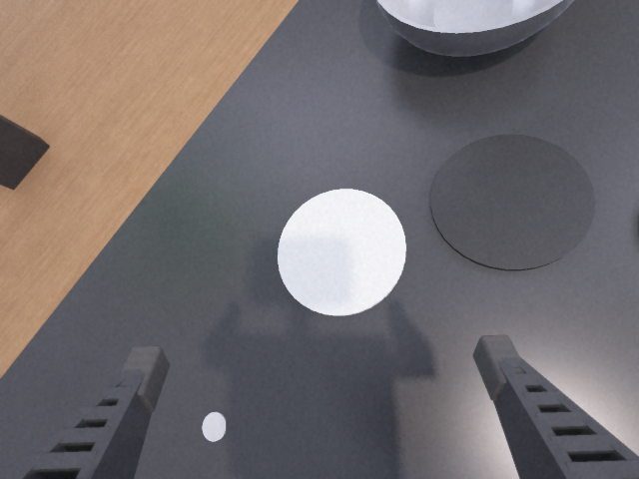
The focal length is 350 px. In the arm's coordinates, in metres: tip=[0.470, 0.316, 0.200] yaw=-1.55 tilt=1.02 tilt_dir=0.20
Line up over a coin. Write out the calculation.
Coin: at (214, 426)
Where the gripper would land if lowered vertically: (379, 354)
Gap right in the image ≈ -0.117 m
Gap up in the image ≈ -0.043 m
Image right, in the arm's axes = (cos(yaw), sin(yaw)) = (cos(-1.55), sin(-1.55)) = (0.021, -1.000)
Image up, in the arm's axes = (-sin(yaw), cos(yaw)) = (1.000, 0.021)
Move = gap right × image right + gap up × image up = -0.117 × (0.021, -1.000) + (-0.043) × (1.000, 0.021) = (-0.045, 0.116) m
Goal = tip + move = (0.470, 0.316) + (-0.045, 0.116) = (0.425, 0.432) m
Length of the move = √((-0.045)² + 0.116²) = 0.124 m
Lined up already (within 0.02 m)? 0.124 ≥ 0.02, so no
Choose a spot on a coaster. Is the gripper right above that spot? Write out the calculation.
Coaster: at (341, 252)
Where the gripper would land if lowered vertically: (379, 354)
Gap right in the image ≈ -0.020 m
Gap up in the image ≈ 0.070 m
Image right, in the arm's axes = (cos(yaw), sin(yaw)) = (cos(-1.55), sin(-1.55)) = (0.021, -1.000)
Image up, in the arm's axes = (-sin(yaw), cos(yaw)) = (1.000, 0.021)
Move = gap right × image right + gap up × image up = -0.020 × (0.021, -1.000) + 0.070 × (1.000, 0.021) = (0.070, 0.021) m
Goal = tip + move = (0.470, 0.316) + (0.070, 0.021) = (0.540, 0.337) m
Length of the move = √(0.070² + 0.021²) = 0.073 m
Lined up (within 0.02 m)? 0.073 ≥ 0.02, so no
